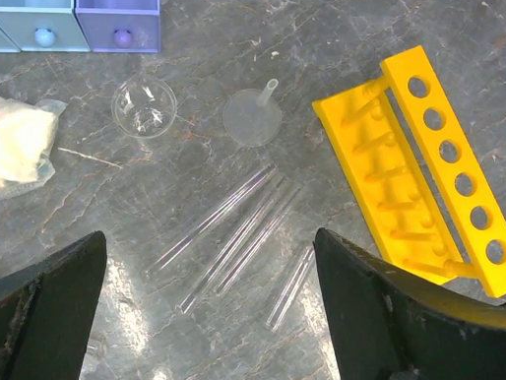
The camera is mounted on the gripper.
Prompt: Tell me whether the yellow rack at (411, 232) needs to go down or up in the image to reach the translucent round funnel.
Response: up

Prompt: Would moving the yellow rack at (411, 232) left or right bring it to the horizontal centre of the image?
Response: left

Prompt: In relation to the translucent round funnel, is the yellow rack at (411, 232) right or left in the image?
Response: right

